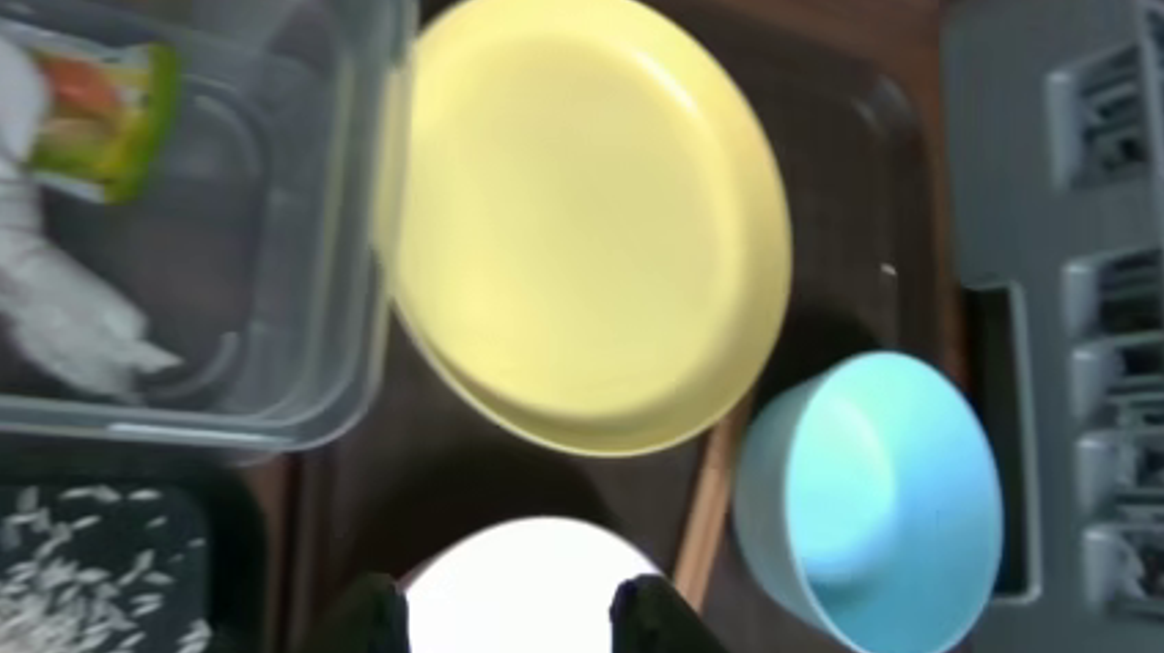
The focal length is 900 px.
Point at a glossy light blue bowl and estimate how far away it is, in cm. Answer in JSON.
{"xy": [868, 481], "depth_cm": 40.0}
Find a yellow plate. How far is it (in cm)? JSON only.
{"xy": [594, 248], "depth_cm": 36.0}
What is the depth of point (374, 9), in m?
0.236
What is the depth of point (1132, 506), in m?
0.376
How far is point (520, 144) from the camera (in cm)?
35.1
